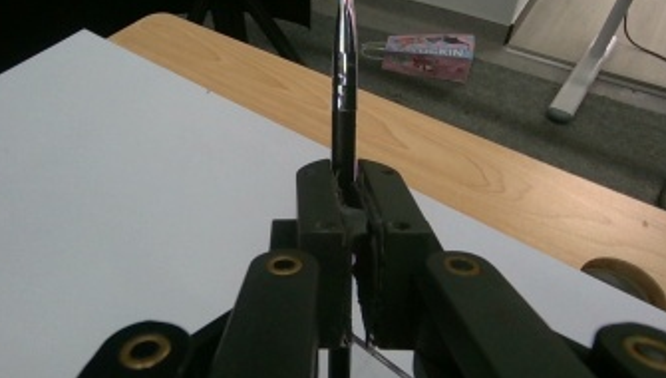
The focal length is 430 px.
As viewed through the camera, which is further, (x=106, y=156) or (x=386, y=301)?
(x=106, y=156)

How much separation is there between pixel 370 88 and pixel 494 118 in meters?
0.385

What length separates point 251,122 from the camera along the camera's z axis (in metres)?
0.359

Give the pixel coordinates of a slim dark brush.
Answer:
[342, 80]

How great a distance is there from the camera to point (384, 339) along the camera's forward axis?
0.264 feet

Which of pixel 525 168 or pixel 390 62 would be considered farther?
pixel 390 62

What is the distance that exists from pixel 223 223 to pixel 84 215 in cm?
10.2

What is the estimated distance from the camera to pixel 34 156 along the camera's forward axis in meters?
0.333

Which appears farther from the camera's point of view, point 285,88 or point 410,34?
point 410,34

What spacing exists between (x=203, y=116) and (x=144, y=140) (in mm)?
53

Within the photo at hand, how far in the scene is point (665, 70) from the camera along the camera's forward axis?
1471 millimetres

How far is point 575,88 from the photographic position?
4.413 feet

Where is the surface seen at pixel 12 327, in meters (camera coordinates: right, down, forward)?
(-0.191, 0.083, 0.246)

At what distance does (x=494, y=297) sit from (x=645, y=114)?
62.07 inches

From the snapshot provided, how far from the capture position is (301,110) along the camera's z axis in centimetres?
40.0

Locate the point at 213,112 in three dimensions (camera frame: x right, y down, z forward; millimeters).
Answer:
(-103, -66, 366)

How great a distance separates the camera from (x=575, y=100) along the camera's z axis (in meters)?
1.308

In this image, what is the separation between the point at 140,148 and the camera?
34.0 centimetres
